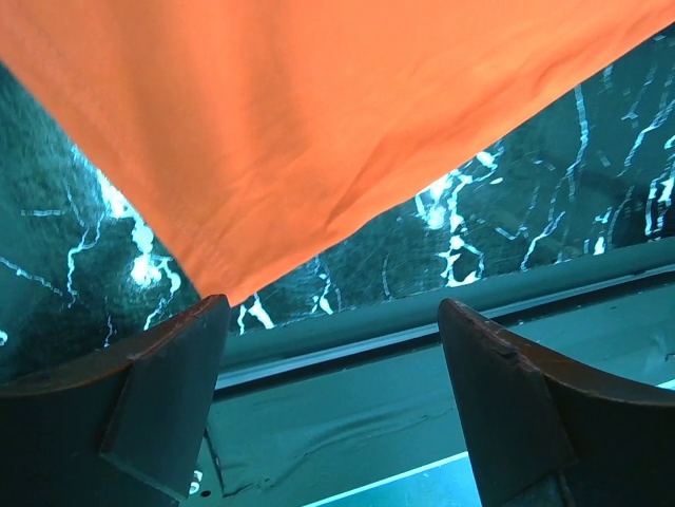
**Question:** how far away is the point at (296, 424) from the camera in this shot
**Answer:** The camera is 10.3 inches from the point at (296, 424).

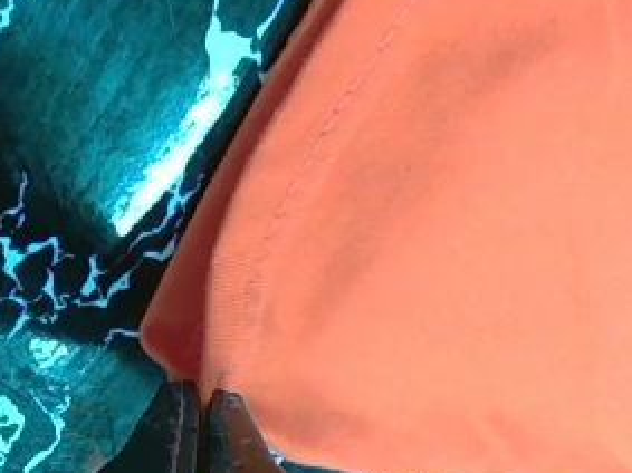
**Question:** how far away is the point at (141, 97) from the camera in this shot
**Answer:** The camera is 5.0 inches from the point at (141, 97).

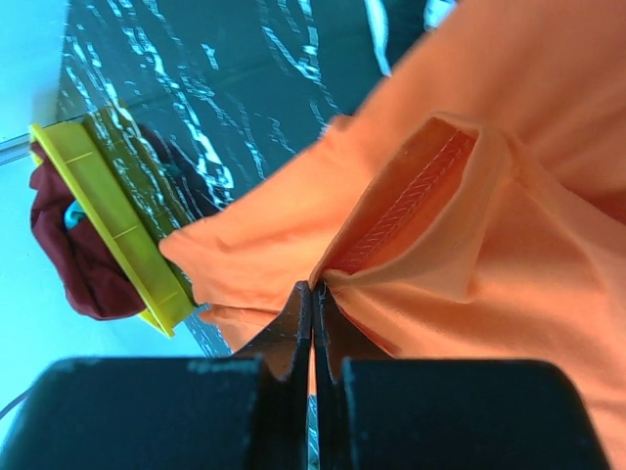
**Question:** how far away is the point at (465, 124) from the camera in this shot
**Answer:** The camera is 4.9 inches from the point at (465, 124).

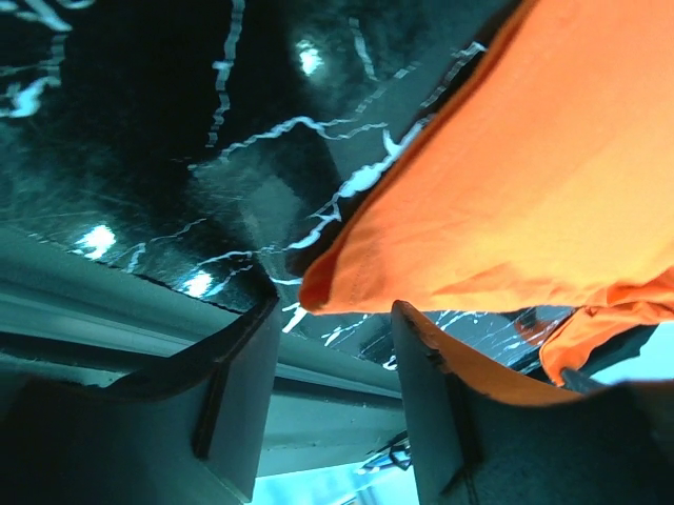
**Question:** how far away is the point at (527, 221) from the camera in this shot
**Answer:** The camera is 7.0 inches from the point at (527, 221).

